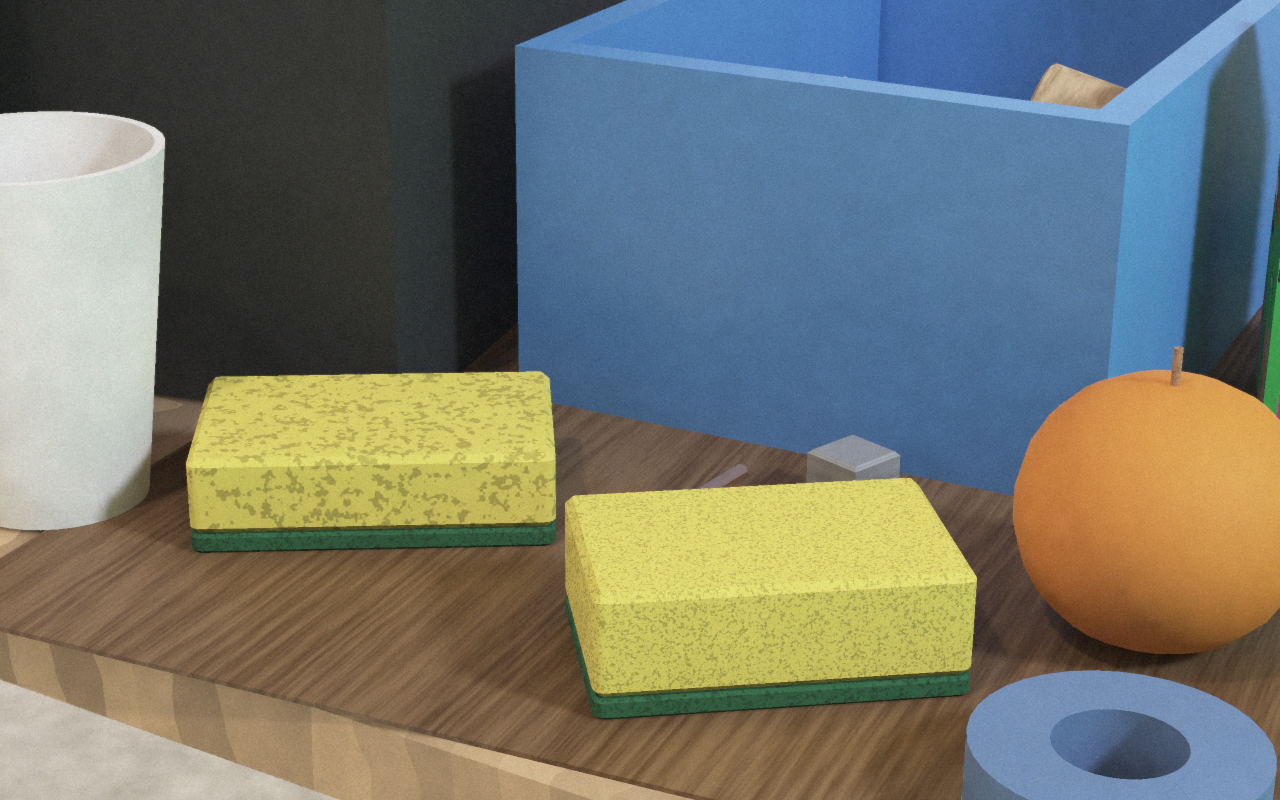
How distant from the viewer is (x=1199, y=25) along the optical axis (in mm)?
936

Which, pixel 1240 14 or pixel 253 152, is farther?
pixel 1240 14

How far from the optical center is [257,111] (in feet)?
2.430

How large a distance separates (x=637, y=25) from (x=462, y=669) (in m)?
0.271

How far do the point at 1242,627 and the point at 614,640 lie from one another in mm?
162

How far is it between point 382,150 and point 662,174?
8.8 centimetres

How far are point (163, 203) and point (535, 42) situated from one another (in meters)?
0.132

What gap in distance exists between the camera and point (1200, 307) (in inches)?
31.04

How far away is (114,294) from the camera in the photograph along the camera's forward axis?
0.669 meters

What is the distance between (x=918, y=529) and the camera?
24.15 inches

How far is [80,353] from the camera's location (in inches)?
26.33

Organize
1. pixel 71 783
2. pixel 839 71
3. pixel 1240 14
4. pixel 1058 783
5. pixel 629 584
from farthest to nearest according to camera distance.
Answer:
pixel 71 783 → pixel 839 71 → pixel 1240 14 → pixel 629 584 → pixel 1058 783

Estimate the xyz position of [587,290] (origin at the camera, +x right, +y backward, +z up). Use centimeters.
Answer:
(-1.7, -76.5, 3.6)

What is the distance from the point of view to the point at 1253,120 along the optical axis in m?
0.812

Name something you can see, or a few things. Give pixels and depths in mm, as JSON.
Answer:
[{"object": "sponge", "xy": [765, 598], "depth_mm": 582}]

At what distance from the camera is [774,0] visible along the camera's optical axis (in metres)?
0.894

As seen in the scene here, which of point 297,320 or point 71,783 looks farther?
point 71,783

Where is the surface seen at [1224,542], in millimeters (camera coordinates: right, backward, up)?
(145, -584, -35)
